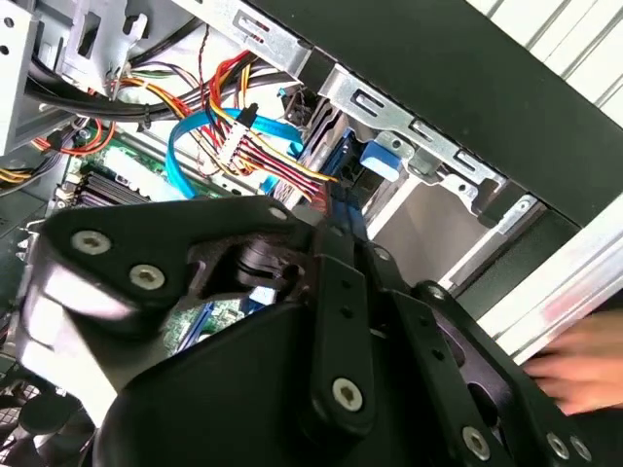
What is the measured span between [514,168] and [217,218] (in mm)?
114

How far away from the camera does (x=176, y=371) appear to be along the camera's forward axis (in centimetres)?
6.3

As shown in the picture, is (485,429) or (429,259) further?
(429,259)

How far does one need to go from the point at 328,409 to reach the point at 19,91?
165mm

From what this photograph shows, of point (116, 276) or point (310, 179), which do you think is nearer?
point (116, 276)

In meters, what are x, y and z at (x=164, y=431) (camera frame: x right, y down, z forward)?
(-0.021, 0.028, 0.054)

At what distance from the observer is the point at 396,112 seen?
0.458ft

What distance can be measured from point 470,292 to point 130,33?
23.5 cm

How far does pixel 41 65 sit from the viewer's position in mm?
178

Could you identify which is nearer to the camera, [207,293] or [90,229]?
[90,229]

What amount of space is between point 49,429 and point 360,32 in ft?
1.265

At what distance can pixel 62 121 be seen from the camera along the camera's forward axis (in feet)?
0.843

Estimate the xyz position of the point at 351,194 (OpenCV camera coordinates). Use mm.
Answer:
(17, -15, 159)

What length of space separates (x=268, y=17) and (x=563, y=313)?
17.12 inches

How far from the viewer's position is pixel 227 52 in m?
0.276

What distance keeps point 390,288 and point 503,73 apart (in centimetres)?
8.3

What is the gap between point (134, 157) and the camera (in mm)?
307

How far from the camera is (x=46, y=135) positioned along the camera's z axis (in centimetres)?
26.2

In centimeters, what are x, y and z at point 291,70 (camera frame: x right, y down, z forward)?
(-0.7, -5.6, 13.4)

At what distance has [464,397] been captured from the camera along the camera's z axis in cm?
7.6

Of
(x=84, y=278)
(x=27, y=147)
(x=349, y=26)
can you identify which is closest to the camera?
(x=84, y=278)

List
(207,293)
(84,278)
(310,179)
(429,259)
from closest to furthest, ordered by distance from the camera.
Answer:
1. (84,278)
2. (207,293)
3. (310,179)
4. (429,259)

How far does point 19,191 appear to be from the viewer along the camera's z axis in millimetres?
334
